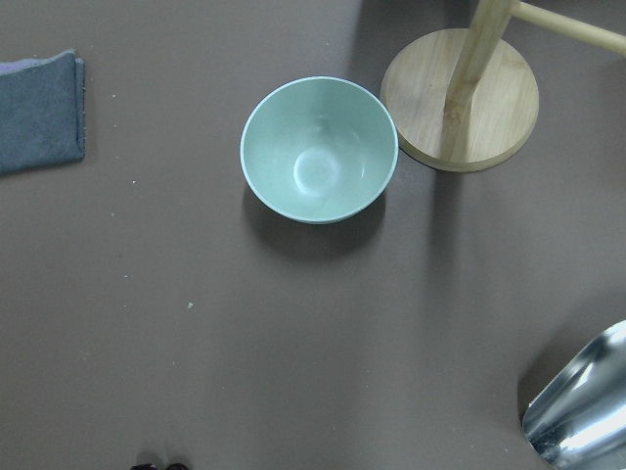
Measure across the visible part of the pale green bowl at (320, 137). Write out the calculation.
Actual size ≈ 13.1 cm
Opposite edges: (241, 149), (397, 149)
Size in the image = 397 − 241 = 156 px
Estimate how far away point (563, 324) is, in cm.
38.6
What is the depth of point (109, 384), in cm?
39.8
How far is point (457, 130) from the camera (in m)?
0.423
